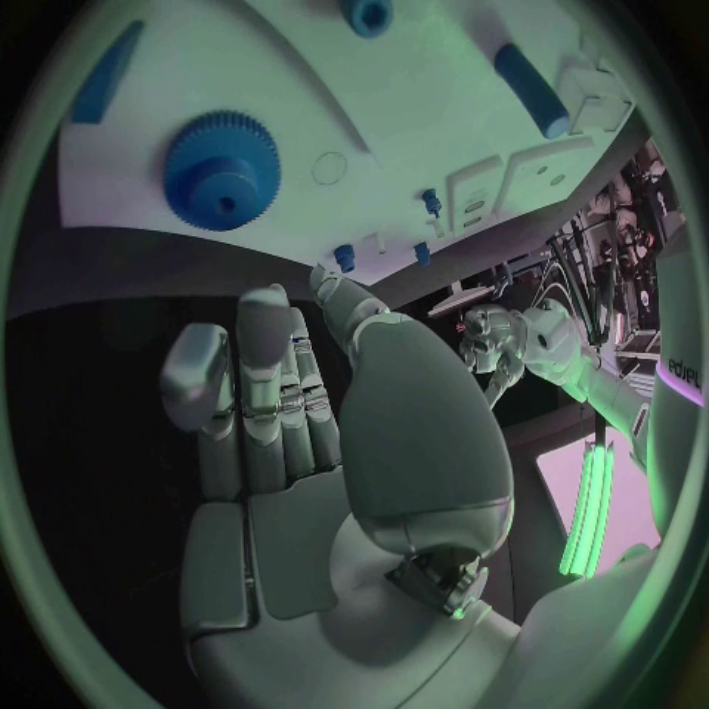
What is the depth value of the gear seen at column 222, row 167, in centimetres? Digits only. 5
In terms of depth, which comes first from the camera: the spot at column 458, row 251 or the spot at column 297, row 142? spot at column 297, row 142
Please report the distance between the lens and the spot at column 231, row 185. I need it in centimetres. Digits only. 6
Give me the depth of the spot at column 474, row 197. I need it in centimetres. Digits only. 15
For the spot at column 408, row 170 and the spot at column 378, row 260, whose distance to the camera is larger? spot at column 378, row 260
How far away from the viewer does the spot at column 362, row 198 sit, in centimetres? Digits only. 14
